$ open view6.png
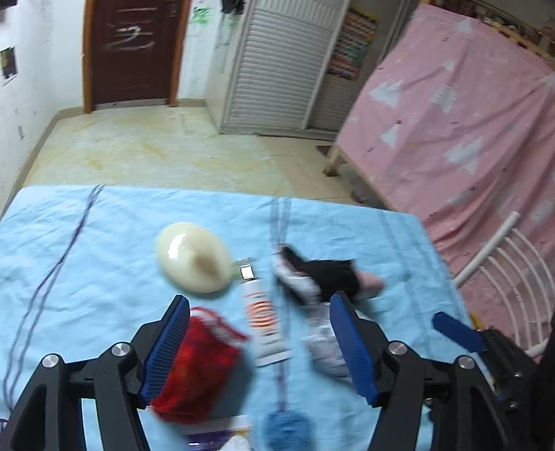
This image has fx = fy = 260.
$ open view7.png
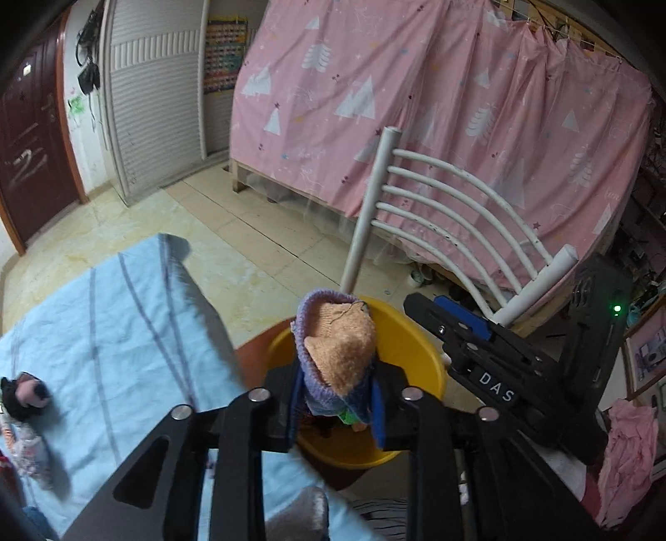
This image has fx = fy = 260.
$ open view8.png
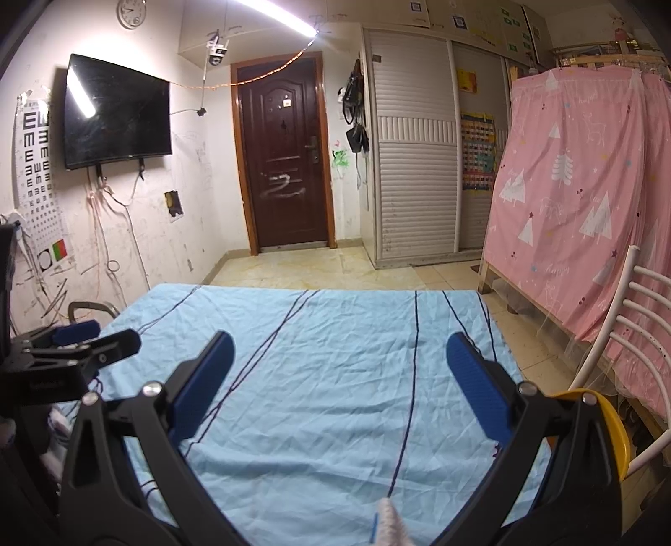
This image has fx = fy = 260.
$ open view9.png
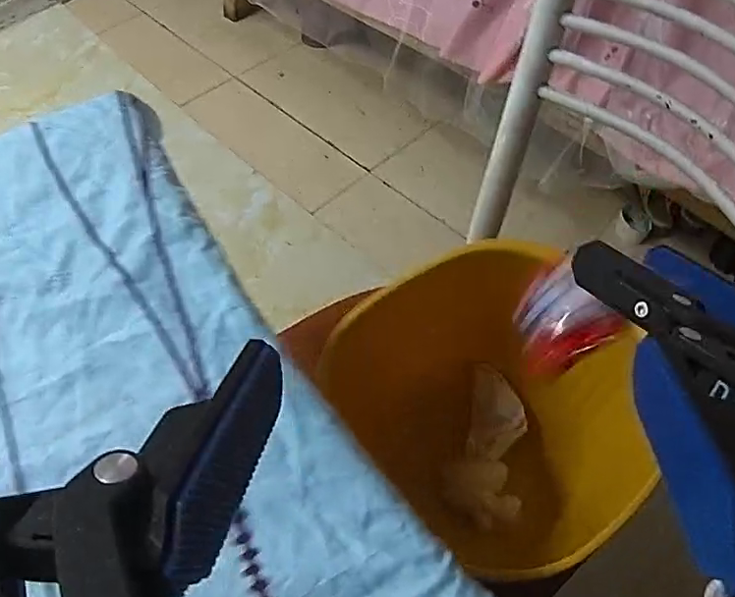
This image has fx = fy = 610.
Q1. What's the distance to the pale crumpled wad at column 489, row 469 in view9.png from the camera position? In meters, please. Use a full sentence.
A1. The camera is separated from the pale crumpled wad at column 489, row 469 in view9.png by 0.51 m.

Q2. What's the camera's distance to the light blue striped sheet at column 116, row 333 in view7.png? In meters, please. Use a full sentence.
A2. Seen from the camera, the light blue striped sheet at column 116, row 333 in view7.png lies at a depth of 0.16 m.

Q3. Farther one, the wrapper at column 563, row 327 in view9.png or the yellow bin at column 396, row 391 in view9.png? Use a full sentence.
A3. Of the wrapper at column 563, row 327 in view9.png and the yellow bin at column 396, row 391 in view9.png, the camera is farther from the yellow bin.

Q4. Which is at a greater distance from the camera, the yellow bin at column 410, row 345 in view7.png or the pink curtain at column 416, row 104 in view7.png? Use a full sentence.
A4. Of the pair the yellow bin at column 410, row 345 in view7.png and the pink curtain at column 416, row 104 in view7.png, the one farther out is the pink curtain.

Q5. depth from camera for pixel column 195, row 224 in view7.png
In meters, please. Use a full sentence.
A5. Pixel column 195, row 224 in view7.png has a depth from the camera of 1.36 m.

